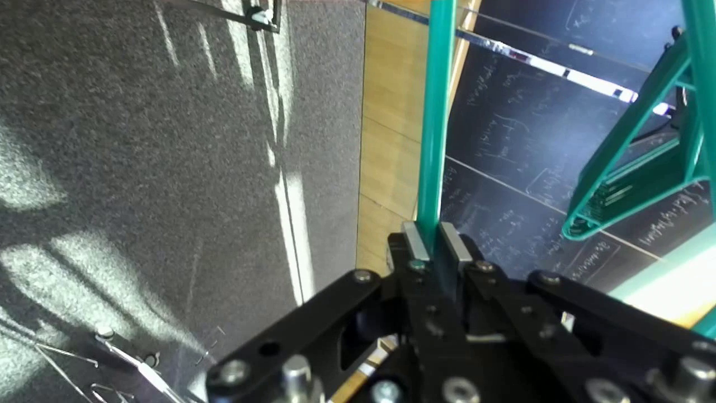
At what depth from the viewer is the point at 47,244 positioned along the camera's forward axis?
1.355 m

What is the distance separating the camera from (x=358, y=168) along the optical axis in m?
3.529

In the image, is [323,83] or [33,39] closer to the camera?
[33,39]

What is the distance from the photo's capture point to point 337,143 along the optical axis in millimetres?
2902

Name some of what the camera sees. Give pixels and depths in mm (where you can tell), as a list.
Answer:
- panelling (386, 163): 3254 mm
- hanger (432, 140)
- carpet (140, 112): 1407 mm

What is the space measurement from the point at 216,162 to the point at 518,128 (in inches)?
67.37

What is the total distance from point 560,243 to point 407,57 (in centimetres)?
166.9

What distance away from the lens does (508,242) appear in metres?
3.024

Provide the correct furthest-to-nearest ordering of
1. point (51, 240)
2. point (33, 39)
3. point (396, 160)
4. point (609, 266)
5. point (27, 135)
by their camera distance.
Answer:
point (396, 160), point (609, 266), point (51, 240), point (27, 135), point (33, 39)

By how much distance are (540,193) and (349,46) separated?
61.03 inches

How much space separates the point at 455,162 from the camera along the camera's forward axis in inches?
108.72

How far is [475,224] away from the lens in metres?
3.119

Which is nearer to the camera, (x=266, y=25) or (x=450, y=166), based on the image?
(x=266, y=25)

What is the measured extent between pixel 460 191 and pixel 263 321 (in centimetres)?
202.4

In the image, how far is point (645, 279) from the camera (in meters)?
2.485

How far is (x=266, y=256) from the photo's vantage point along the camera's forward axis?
282.6 cm

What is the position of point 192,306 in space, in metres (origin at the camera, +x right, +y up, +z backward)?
(-0.970, -0.641, -2.328)

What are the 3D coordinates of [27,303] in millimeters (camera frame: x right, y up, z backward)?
(-1190, -374, -1403)
